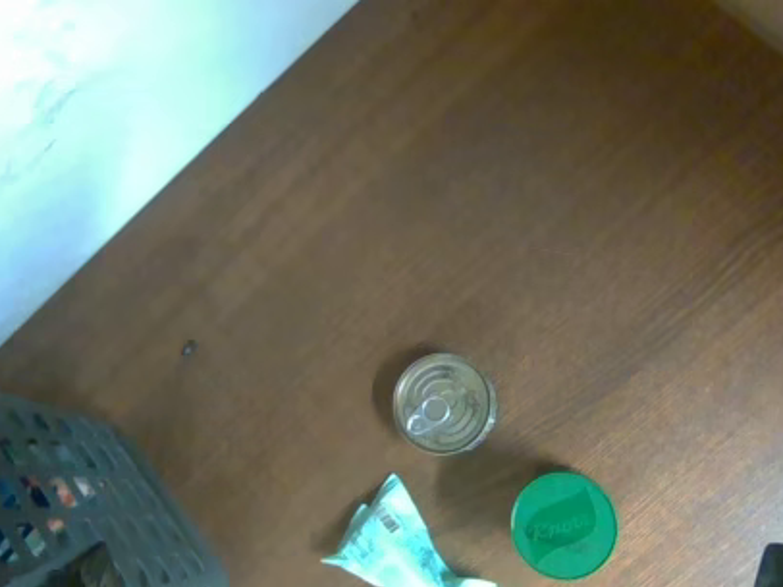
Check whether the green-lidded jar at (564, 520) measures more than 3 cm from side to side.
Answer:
yes
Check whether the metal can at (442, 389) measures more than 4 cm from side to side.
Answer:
yes
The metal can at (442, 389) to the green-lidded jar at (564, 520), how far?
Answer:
~13.6 cm
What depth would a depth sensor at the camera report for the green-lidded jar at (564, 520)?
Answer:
~38.8 cm
